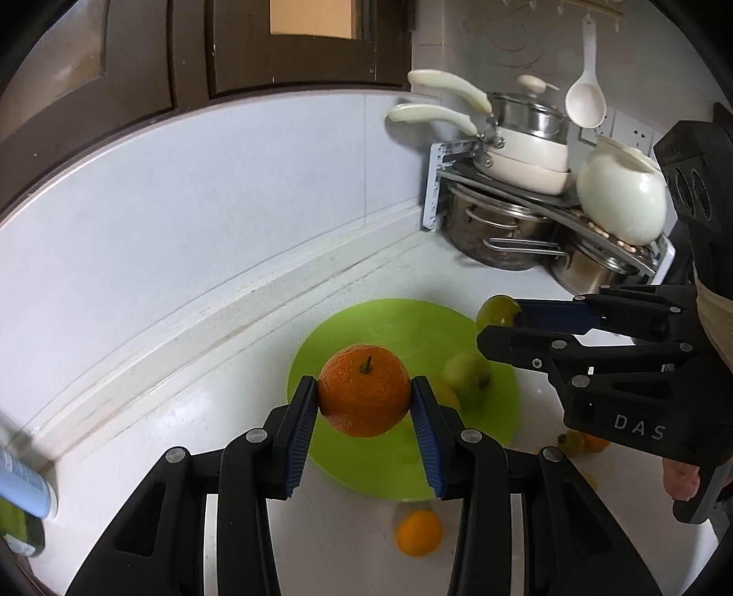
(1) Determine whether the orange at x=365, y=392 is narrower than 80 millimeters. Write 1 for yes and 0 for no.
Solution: 1
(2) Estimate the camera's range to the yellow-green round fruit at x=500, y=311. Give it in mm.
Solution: 140 millimeters.
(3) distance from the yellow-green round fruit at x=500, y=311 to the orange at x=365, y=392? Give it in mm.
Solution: 87 millimeters.
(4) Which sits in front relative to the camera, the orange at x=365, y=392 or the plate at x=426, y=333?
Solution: The orange.
